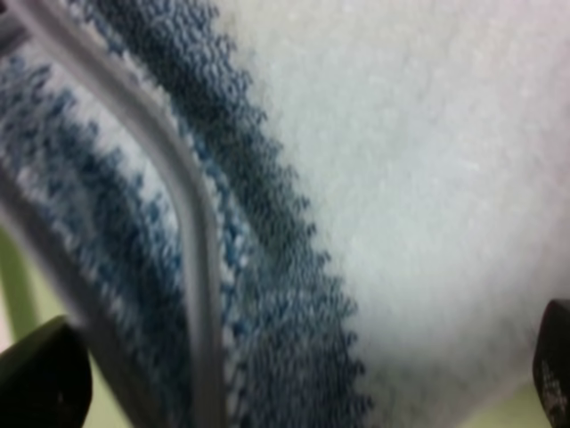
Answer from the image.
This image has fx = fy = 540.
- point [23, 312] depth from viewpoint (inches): 9.5
